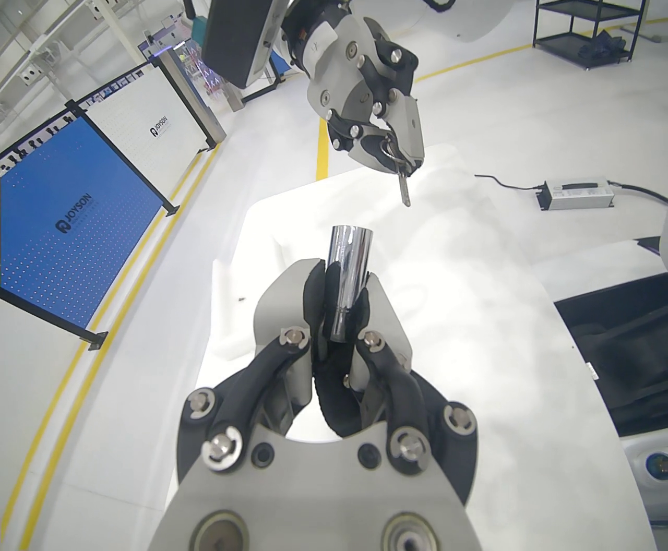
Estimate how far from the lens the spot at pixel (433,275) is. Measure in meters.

0.423 meters

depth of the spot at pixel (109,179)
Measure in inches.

80.7 inches

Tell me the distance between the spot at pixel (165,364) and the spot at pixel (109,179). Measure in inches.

69.3 inches

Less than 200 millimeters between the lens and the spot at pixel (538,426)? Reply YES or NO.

NO

